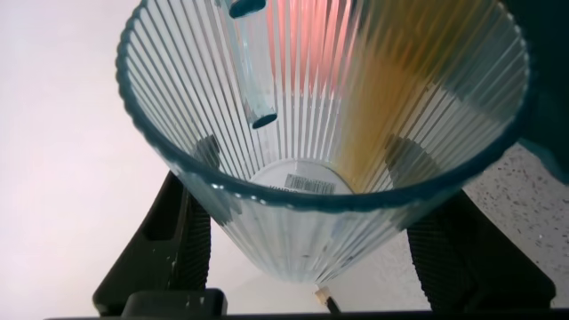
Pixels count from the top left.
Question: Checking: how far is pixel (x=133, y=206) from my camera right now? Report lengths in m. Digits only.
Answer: 0.529

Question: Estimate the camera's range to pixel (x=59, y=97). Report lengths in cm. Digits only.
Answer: 36.6

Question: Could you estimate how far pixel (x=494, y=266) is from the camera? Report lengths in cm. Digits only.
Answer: 7.0

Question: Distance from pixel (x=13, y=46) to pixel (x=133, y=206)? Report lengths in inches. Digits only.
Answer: 11.9

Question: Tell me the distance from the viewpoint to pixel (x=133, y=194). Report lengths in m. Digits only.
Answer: 0.511

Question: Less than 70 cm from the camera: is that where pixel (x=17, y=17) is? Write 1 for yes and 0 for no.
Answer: 1

